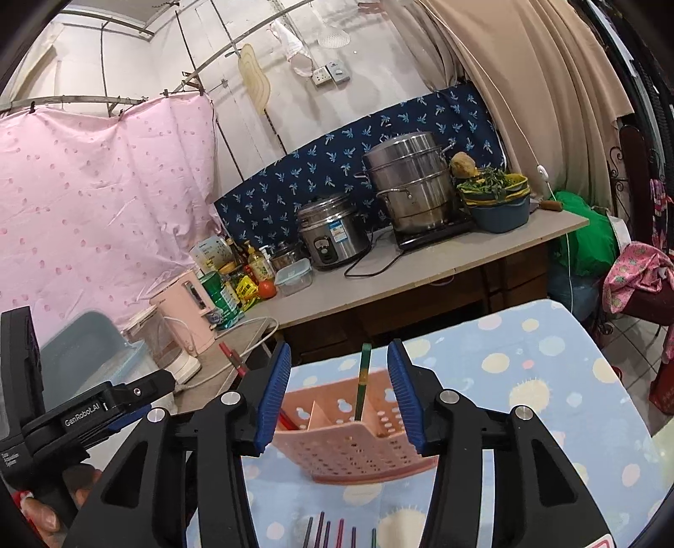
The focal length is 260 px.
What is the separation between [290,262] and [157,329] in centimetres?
67.5

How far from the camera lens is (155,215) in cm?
89.9

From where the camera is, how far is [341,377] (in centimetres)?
50.4

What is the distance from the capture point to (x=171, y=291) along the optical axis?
69.9 centimetres

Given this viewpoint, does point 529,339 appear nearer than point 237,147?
Yes

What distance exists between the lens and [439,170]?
75.4 cm

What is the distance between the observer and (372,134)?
1027 mm

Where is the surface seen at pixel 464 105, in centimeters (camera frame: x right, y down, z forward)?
(55.7, -79.1, 86.0)

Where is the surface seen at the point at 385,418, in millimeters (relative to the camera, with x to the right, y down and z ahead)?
(58, 169, 292)

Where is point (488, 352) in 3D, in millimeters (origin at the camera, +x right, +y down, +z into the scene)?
(256, 117, 381)

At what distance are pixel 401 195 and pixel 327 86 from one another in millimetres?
797

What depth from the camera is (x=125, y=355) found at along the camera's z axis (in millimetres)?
494

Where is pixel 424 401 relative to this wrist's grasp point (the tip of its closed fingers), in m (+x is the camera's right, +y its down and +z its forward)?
(0.027, 0.003, -0.052)

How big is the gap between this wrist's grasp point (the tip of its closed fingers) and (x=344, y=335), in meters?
0.790

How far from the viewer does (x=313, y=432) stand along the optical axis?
0.227 m

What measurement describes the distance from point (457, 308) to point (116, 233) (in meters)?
1.218

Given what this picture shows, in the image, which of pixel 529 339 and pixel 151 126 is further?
pixel 151 126

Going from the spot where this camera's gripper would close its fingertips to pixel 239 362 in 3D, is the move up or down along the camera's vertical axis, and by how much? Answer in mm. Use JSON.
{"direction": "down", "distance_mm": 62}

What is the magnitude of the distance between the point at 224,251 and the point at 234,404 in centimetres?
135.4

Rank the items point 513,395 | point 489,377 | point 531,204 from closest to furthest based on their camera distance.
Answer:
point 513,395
point 489,377
point 531,204

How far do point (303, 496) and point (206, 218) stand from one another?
4.228 ft

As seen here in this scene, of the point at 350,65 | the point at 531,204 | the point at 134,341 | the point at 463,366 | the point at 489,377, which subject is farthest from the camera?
the point at 350,65

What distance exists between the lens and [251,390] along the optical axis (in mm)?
84

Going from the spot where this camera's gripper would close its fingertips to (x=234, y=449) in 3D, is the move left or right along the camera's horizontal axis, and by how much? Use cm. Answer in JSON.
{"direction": "left", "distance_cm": 3.1}

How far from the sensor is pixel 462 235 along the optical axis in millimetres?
804

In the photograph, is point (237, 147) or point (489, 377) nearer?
point (489, 377)

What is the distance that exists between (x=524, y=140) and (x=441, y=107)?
39.9cm
